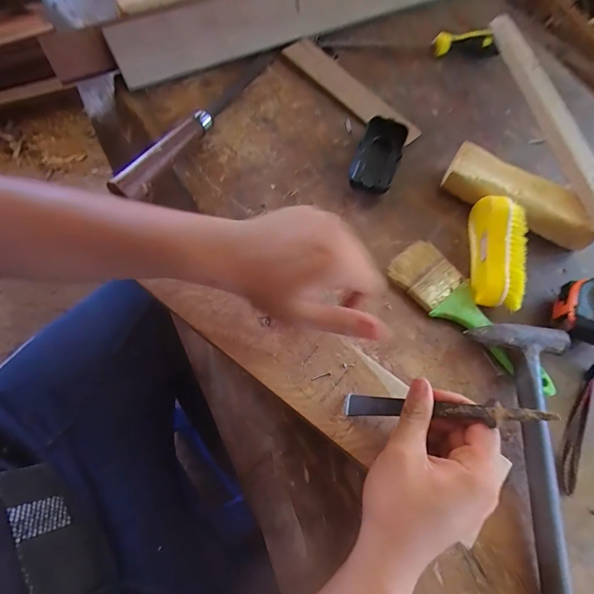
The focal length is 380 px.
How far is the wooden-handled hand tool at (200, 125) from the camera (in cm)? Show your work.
Edge pixels: (111, 192), (274, 58)
True size parallel to the image plane: about 26.9 cm
Size in pixels = sqrt((274 - 111)^2 + (192 - 58)^2) = 211 px
Distance from the camera = focal length * true size / size in pixels = 380 * 26.9 / 211 = 48.4 cm
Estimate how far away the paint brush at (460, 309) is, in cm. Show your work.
Edge pixels: (403, 250), (549, 396)
True size parallel to the image plane: about 21.8 cm
Size in pixels = sqrt((549 - 403)^2 + (396 - 250)^2) = 206 px
Distance from the camera = focal length * true size / size in pixels = 380 * 21.8 / 206 = 40.2 cm
